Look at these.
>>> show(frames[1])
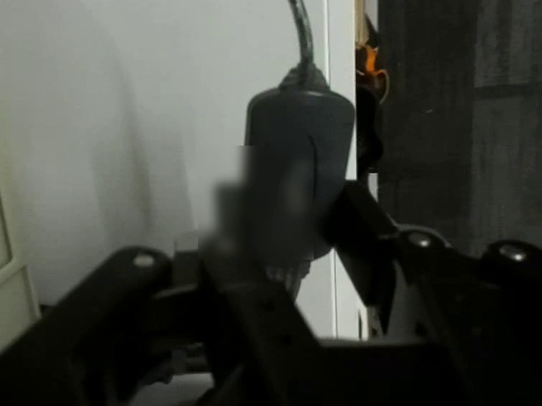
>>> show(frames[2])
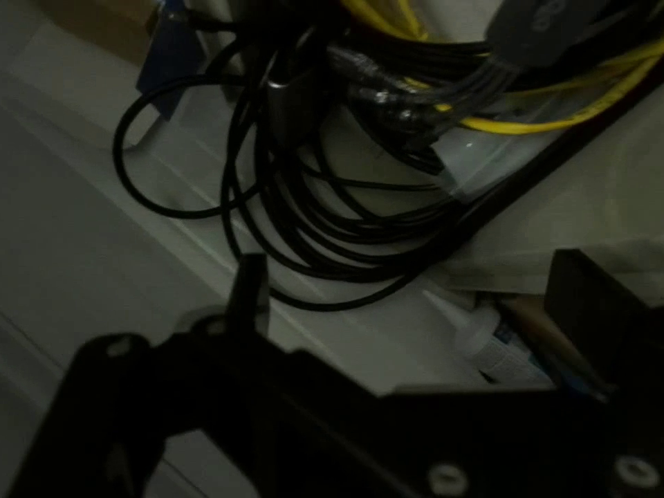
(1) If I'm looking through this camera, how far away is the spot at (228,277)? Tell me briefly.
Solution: The depth of the spot at (228,277) is 0.38 m.
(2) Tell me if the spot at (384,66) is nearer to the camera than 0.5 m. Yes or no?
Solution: yes
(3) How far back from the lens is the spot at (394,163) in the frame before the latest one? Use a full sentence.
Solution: The spot at (394,163) in the frame before the latest one sits 1.81 m from the camera.
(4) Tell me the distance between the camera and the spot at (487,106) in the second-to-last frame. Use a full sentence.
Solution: The spot at (487,106) in the second-to-last frame is at a depth of 1.69 m.
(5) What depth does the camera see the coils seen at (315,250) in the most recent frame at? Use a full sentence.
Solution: The distance from the camera to the coils seen at (315,250) in the most recent frame is 0.38 m.
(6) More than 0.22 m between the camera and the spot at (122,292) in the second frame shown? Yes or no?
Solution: yes
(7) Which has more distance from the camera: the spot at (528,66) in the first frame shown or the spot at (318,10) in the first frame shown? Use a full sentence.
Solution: Looking at the spot at (318,10) in the first frame shown and the spot at (528,66) in the first frame shown, the one further back is the spot at (528,66) in the first frame shown.
